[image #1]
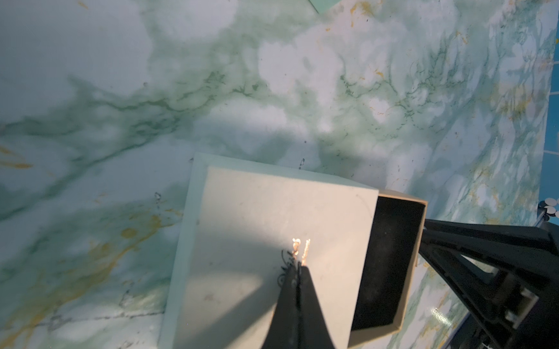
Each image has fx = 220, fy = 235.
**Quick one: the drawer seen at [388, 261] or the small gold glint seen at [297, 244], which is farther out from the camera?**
The drawer.

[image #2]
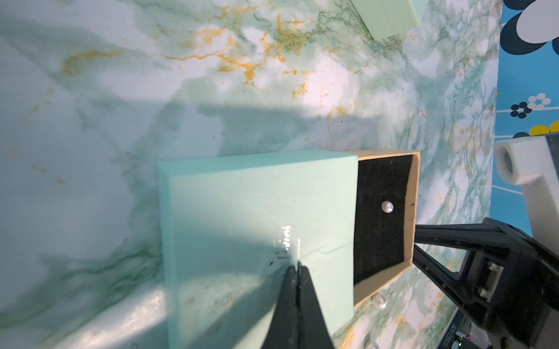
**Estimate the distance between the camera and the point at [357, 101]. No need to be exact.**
About 0.16 metres.

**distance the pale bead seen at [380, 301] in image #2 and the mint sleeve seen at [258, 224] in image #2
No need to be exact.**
About 0.19 metres.

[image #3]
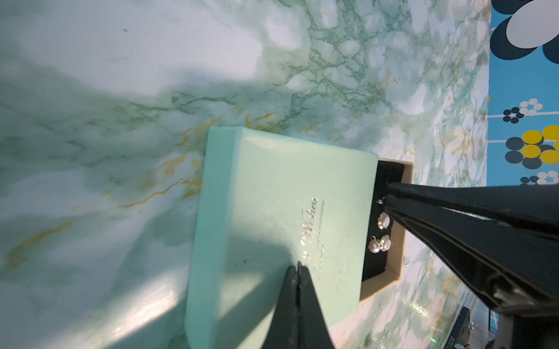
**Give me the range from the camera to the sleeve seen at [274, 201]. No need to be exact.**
About 0.09 metres.

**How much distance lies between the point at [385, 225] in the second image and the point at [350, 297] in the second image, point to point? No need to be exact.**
About 0.06 metres.

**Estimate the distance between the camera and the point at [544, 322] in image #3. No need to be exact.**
About 0.10 metres.

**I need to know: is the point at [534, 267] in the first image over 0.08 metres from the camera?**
Yes.

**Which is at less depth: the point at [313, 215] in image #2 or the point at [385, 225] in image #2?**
The point at [313, 215] in image #2.

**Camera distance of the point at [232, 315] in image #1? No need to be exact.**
About 0.09 metres.

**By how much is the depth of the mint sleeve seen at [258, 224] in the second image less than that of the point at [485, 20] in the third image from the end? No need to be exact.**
0.13 metres.

